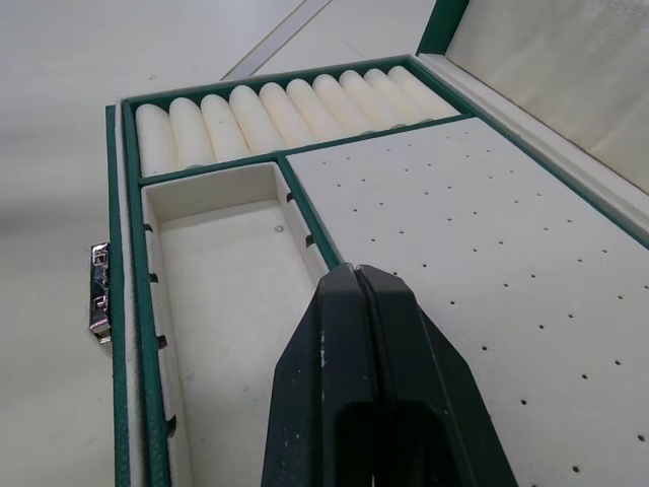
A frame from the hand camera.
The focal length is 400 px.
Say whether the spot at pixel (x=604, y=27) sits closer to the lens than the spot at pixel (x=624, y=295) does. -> No
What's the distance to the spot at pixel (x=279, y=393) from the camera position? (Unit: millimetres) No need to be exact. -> 63
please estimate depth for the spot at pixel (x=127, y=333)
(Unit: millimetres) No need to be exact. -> 101
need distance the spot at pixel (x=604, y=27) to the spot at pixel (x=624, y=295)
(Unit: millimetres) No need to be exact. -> 109
